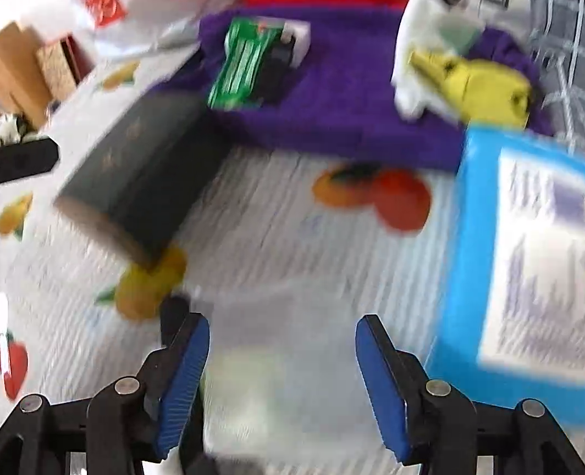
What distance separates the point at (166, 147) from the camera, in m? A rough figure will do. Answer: 0.20 metres
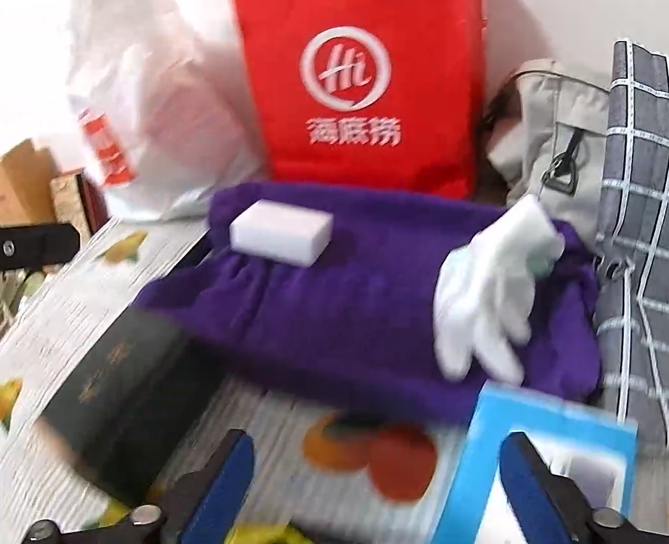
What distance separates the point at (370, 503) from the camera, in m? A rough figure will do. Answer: 0.20 metres
